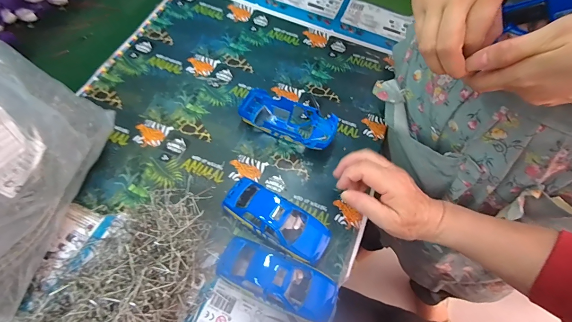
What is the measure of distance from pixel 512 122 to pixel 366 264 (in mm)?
827

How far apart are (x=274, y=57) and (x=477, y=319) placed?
96.5 cm

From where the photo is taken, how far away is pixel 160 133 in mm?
436

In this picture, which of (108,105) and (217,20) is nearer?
(108,105)

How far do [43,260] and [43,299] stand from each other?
0.146ft

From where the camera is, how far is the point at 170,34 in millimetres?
529

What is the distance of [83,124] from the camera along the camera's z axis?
363 millimetres

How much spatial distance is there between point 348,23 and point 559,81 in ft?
1.30

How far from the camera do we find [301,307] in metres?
0.32

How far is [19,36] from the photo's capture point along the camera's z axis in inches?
20.04

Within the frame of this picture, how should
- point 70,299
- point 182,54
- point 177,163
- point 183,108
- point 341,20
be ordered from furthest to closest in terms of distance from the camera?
1. point 341,20
2. point 182,54
3. point 183,108
4. point 177,163
5. point 70,299

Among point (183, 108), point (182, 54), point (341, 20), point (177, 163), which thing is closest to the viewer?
point (177, 163)

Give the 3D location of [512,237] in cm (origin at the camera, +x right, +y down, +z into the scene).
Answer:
(23.0, 7.7, 31.6)

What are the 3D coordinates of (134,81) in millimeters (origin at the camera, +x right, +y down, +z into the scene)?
(-233, -122, 479)

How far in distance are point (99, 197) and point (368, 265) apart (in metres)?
0.89

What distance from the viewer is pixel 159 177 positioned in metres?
0.41

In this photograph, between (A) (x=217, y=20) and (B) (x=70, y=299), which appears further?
(A) (x=217, y=20)

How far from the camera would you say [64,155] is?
321 millimetres

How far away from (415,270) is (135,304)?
1.661ft

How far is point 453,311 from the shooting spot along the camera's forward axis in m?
0.96

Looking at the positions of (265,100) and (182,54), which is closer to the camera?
(265,100)

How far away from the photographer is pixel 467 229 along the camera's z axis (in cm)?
33.2

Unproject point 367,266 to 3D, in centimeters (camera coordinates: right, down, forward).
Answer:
(27.3, 35.3, 104.2)
